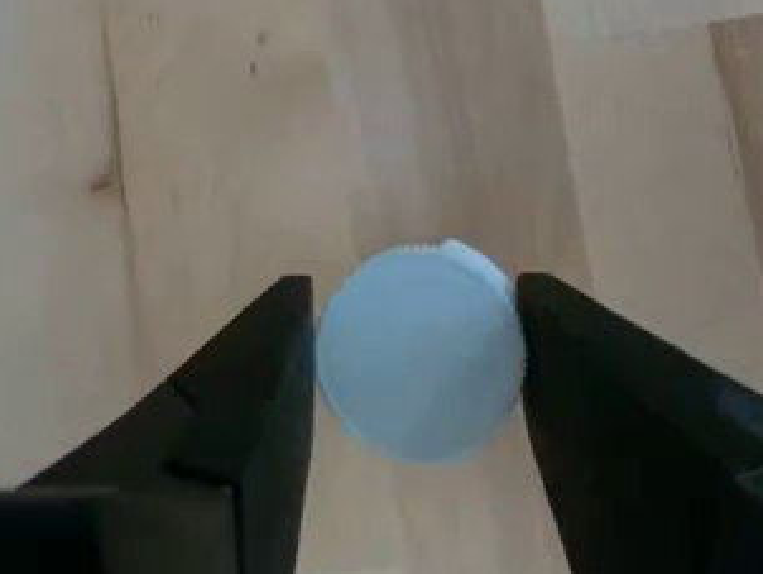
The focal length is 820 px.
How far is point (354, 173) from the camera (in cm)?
16.0
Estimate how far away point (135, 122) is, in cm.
16.5
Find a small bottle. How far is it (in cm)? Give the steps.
Pixel: (418, 352)
Opposite edges: (420, 246), (420, 461)
Apparent size = 461 − 246 = 215 px
True size ≈ 2.6 cm
Distance = focal length × true size / apparent size = 820 × 2.6 / 215 = 9.9 cm
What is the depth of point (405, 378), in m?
0.098
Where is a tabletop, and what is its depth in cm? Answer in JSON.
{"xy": [61, 109], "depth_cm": 16.7}
